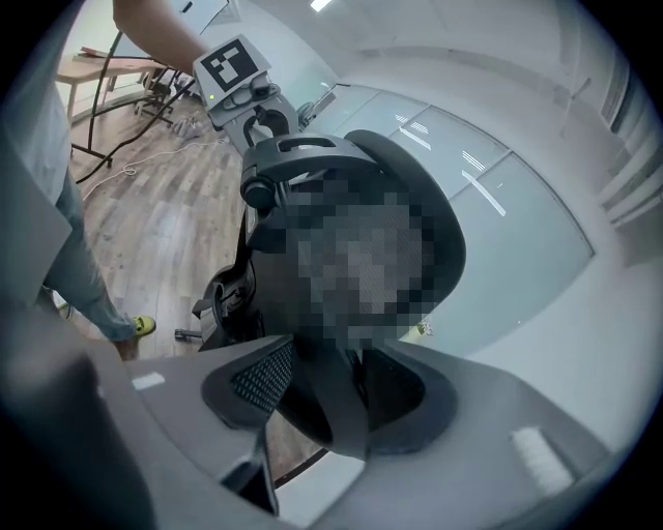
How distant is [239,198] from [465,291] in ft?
7.536

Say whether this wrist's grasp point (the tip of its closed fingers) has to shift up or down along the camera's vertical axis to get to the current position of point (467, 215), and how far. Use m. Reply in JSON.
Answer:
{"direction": "up", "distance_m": 0.404}

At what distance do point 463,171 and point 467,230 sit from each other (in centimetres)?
53.6

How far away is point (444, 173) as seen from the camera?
3.525ft

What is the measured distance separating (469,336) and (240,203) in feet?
7.889

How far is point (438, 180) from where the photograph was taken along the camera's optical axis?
1.107 metres

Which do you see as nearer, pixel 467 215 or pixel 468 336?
pixel 468 336

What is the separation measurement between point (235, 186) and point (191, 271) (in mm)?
1276

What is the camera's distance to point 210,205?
122.0 cm

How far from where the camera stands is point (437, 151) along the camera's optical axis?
1.123 m

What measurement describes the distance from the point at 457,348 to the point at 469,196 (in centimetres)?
114.4

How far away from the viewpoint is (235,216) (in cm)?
140.0

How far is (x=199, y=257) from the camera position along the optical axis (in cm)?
93.1

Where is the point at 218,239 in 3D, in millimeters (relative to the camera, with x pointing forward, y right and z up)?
(1123, -916, 185)

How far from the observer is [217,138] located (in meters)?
1.823

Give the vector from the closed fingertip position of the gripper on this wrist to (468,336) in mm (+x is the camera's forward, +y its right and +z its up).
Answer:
(706, 961, -463)

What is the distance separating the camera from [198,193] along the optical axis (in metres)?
1.161

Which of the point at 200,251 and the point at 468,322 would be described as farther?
the point at 200,251

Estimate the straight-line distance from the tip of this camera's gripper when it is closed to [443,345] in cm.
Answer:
127.4

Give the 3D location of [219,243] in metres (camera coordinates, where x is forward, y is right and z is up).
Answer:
(1.114, -0.896, 0.149)

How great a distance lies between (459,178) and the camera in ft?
3.256

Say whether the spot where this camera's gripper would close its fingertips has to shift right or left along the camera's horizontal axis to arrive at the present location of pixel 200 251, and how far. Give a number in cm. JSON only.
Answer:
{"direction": "left", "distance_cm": 94.0}

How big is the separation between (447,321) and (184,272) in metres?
1.812

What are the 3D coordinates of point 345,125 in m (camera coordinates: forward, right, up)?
(2.029, 0.245, 2.170)
